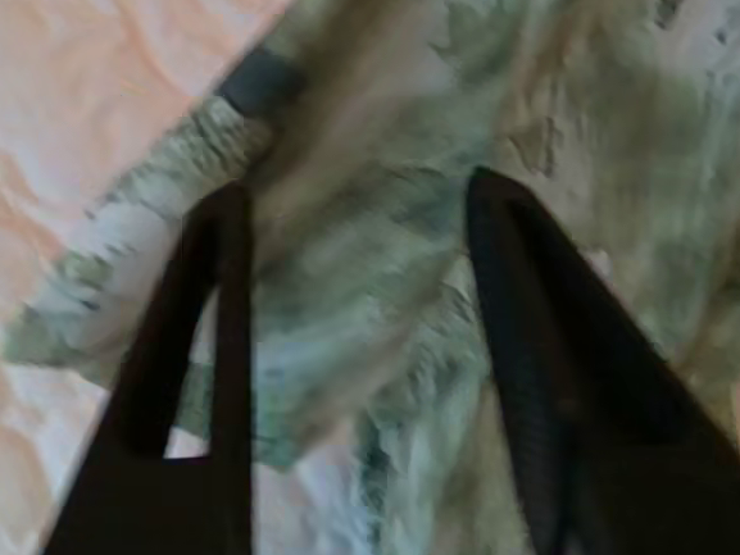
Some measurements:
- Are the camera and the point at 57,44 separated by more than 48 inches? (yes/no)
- No
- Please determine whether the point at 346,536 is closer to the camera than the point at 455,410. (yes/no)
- No
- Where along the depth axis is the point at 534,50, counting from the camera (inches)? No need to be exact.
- The depth is 7 inches.
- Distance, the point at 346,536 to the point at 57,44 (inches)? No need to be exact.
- 16 inches or so.
